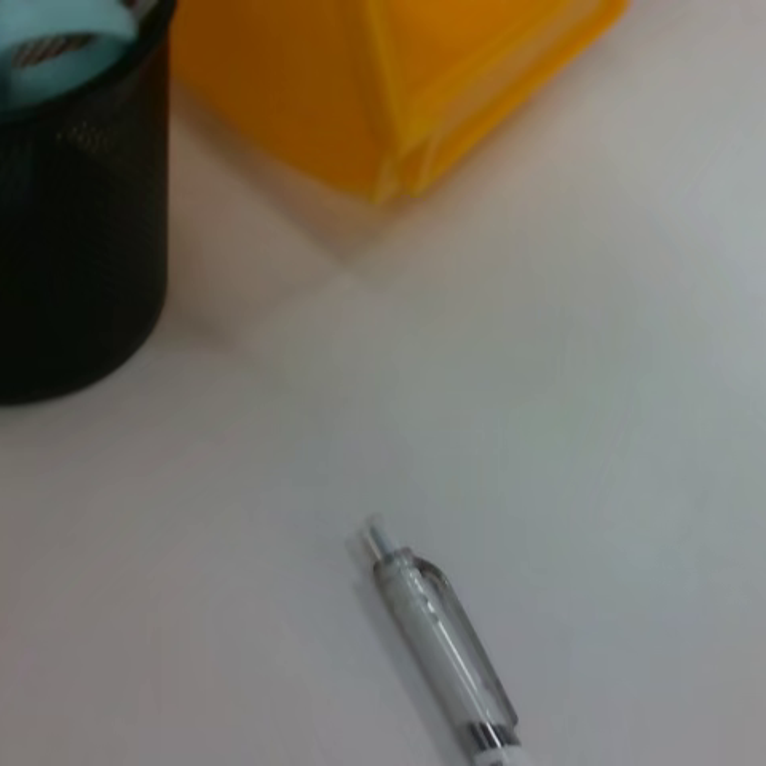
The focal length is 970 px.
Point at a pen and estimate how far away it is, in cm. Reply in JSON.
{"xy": [433, 621], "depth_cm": 23.6}
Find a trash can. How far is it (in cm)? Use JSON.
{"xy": [50, 190], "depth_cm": 17.8}
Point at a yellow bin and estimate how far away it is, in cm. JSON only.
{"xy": [369, 94], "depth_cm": 22.6}
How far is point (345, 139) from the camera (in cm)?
24.7
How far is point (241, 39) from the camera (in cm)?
24.8
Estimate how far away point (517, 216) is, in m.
0.312
